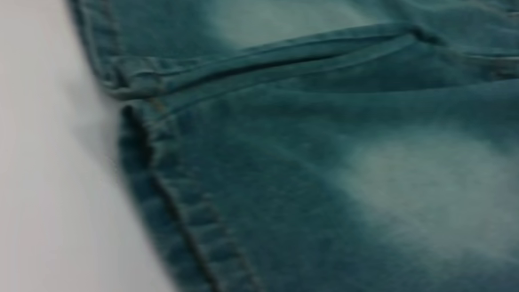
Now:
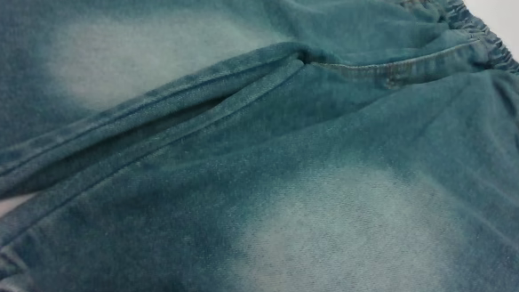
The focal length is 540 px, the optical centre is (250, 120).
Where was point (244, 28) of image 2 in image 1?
[363, 14]
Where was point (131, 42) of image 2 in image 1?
[270, 9]
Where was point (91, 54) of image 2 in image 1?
[239, 13]
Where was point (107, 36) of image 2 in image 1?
[251, 2]
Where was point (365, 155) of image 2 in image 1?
[466, 124]
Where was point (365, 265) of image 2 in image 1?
[460, 204]
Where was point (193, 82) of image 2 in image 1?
[322, 38]
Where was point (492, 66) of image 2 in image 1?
out of view
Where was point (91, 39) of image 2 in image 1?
[240, 3]
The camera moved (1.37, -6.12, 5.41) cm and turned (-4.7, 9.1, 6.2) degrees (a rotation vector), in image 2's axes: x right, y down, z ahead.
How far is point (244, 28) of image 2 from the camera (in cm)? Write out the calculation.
In image 1: (363, 14)
Lens distortion: small
Without the rotation = (363, 14) rotated by (4.7, -9.1, -6.2) degrees = (263, -37)
Shift in y = -37 - 28 = -65 px
Pixels from centre = -37 - 120 = -157 px
Depth = (focal length * move down - pixels from centre * move ahead) / shift = (540 * (-6.12) - (-157) * 5.41) / (-65) = (-3304.8 - (-849.37)) / (-65) = -2455.43 / (-65) = 37.8 cm
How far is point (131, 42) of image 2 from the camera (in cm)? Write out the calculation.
In image 1: (270, 9)
Lens distortion: small
Without the rotation = (270, 9) rotated by (4.7, -9.1, -6.2) degrees = (169, -36)
Shift in y = -36 - 42 = -78 px
Pixels from centre = -36 - 120 = -156 px
Depth = (focal length * move down - pixels from centre * move ahead) / shift = (540 * (-6.12) - (-156) * 5.41) / (-78) = (-3304.8 - (-843.96)) / (-78) = -2460.84 / (-78) = 31.5 cm
